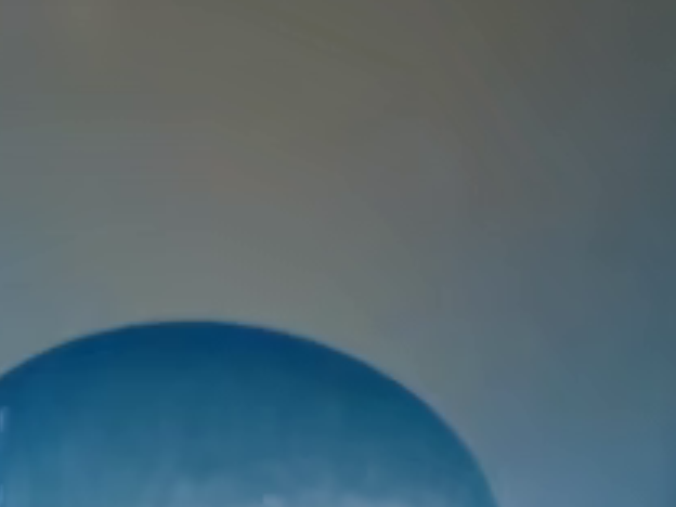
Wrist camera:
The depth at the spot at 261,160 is 65mm.
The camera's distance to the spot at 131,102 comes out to 64mm.
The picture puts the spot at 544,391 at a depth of 71mm.
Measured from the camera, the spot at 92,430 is 71mm away.
